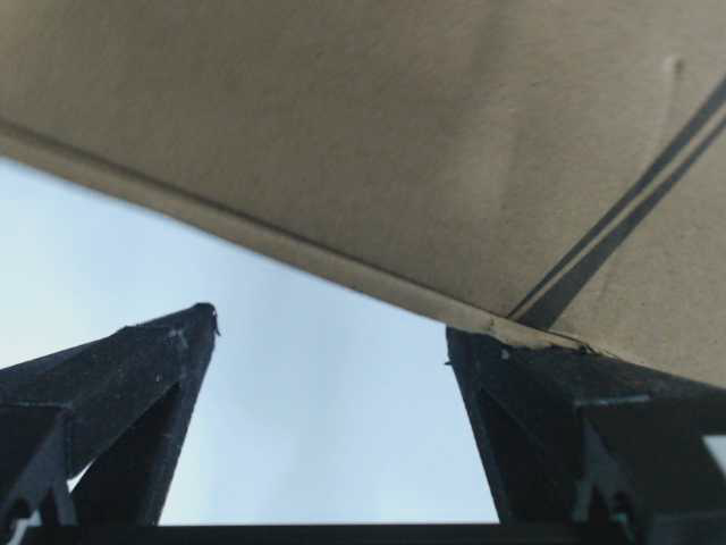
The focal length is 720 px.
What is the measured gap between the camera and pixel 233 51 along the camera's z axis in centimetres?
19.0

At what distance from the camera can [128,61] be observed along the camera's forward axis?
0.634 ft

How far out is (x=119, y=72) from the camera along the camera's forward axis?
7.63 inches

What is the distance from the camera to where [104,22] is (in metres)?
0.193

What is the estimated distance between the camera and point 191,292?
0.856ft
